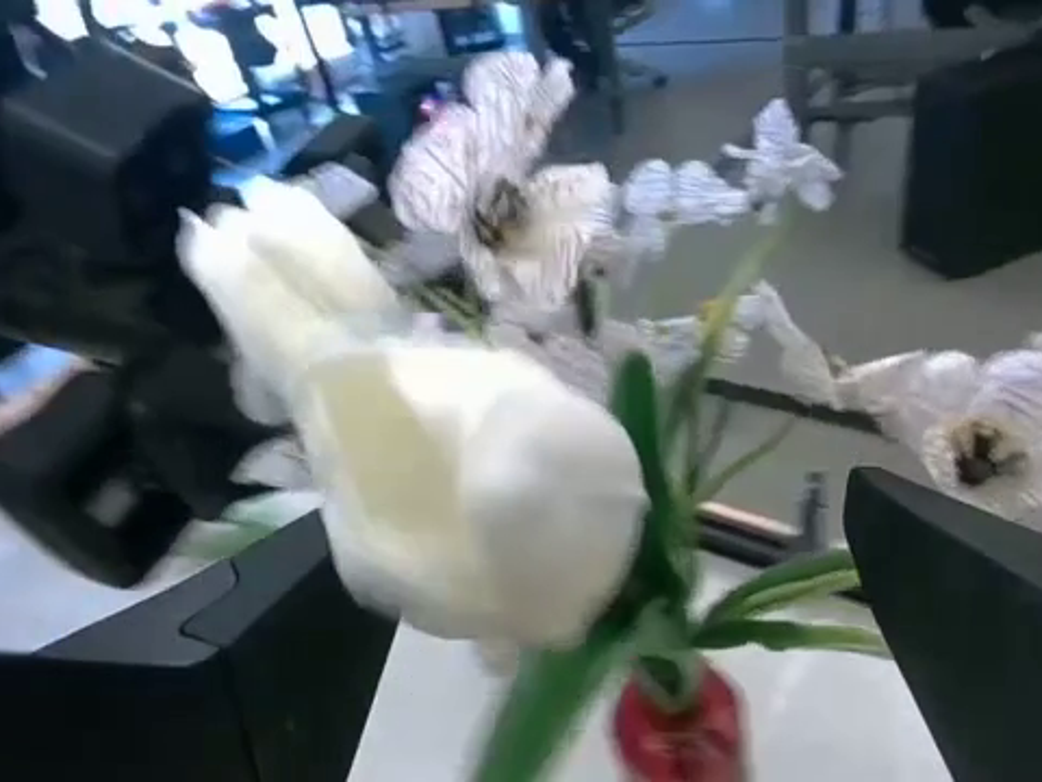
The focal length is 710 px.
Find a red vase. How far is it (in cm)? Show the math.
Location: (684, 746)
Opposite edges: (615, 723), (741, 723)
Span in pixels = 741 - 615 = 126 px
Physical span ≈ 4.9 cm
Distance from the camera = focal length * physical span / span in pixels = 710 * 4.9 / 126 = 27.6 cm
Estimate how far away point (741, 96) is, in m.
3.658
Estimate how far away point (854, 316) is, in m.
2.051
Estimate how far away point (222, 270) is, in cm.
14.3
